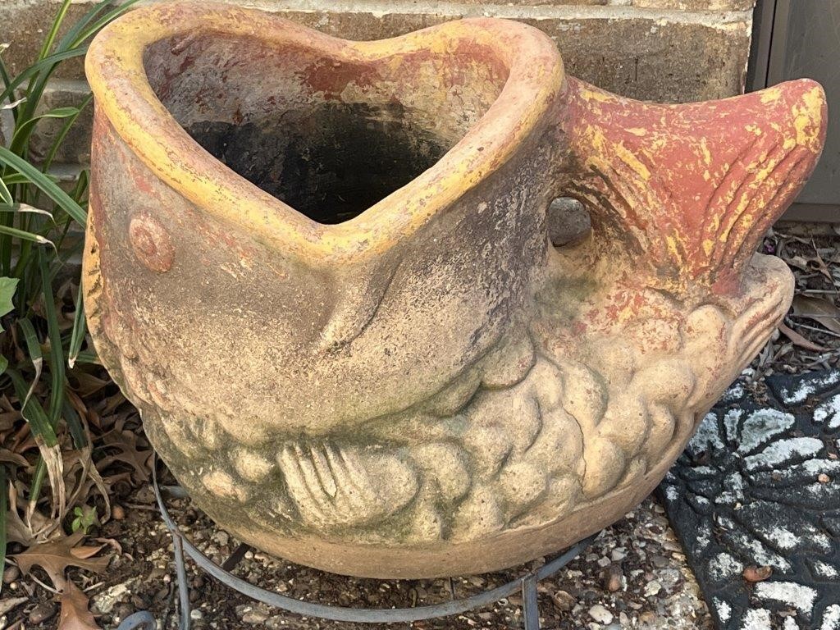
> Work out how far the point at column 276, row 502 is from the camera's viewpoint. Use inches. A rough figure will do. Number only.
25
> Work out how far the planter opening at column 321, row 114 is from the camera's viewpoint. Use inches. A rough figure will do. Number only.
29
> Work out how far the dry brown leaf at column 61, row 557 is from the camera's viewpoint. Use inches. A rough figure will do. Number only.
32
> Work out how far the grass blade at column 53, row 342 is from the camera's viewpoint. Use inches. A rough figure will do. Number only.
32
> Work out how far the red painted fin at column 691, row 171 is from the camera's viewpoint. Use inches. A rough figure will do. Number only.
25
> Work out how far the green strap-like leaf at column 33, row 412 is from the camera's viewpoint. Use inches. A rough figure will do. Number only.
31
